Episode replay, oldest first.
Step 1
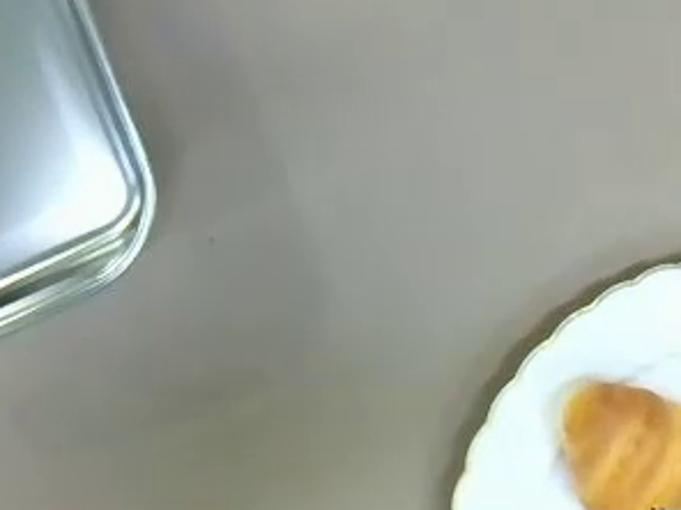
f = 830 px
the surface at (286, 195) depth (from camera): 11.7 inches
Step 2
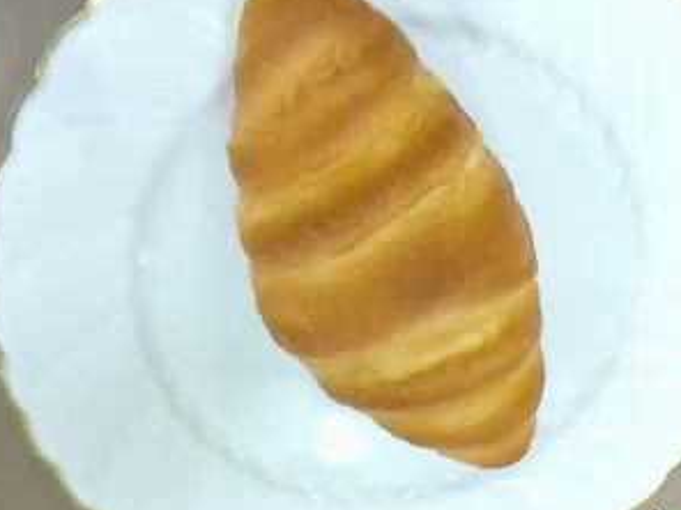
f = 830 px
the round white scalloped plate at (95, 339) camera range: 8.7 inches
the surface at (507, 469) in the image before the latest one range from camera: 12.0 inches
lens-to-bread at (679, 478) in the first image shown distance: 11.3 inches
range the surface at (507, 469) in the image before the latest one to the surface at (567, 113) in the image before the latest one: 5.4 inches
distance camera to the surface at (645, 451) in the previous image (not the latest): 11.4 inches
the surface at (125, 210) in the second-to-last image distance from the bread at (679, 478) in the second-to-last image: 8.9 inches
